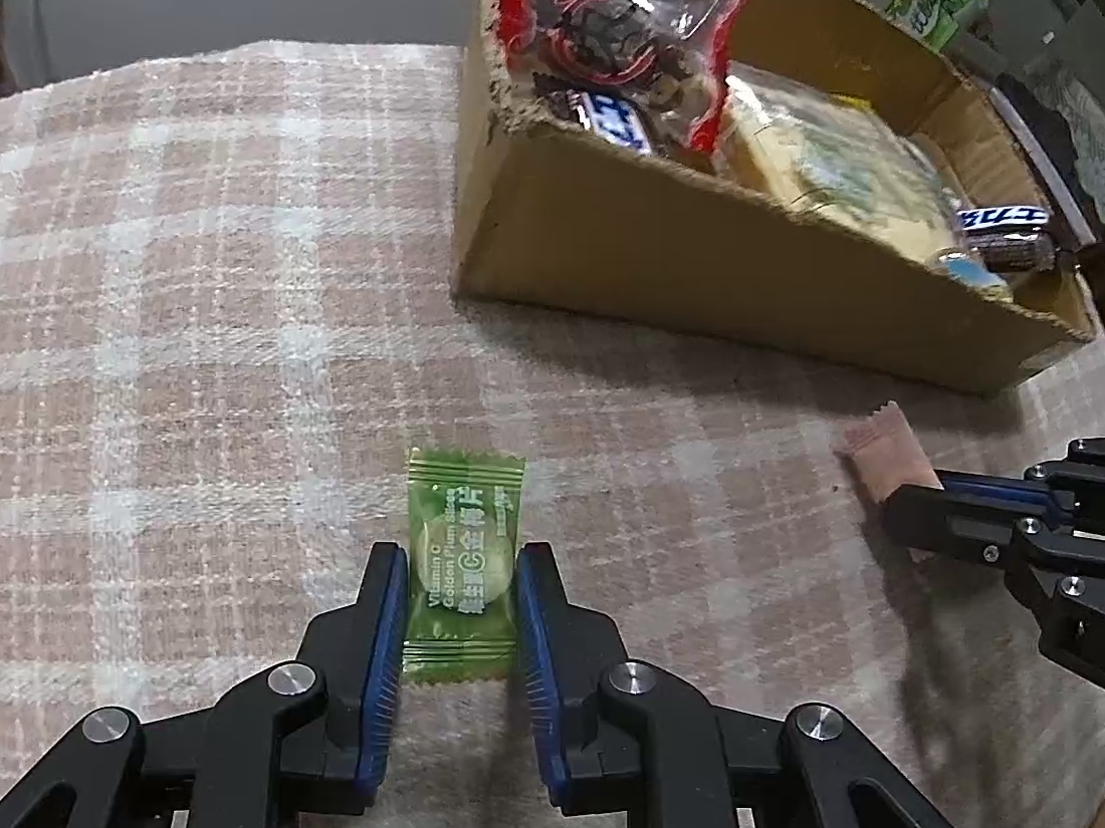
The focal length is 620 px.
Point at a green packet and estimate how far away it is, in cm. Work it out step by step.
Location: (459, 494)
Edge pixels: (460, 679), (466, 453)
Apparent span = sqrt((466 - 460)^2 + (679 - 453)^2) = 226 px
True span ≈ 5.0 cm
Depth = focal length * true span / apparent span = 620 * 5.0 / 226 = 13.7 cm
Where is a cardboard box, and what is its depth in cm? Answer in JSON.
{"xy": [571, 222], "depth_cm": 12.6}
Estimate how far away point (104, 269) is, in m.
0.143
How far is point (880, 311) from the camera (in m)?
0.143
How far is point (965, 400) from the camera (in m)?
0.197
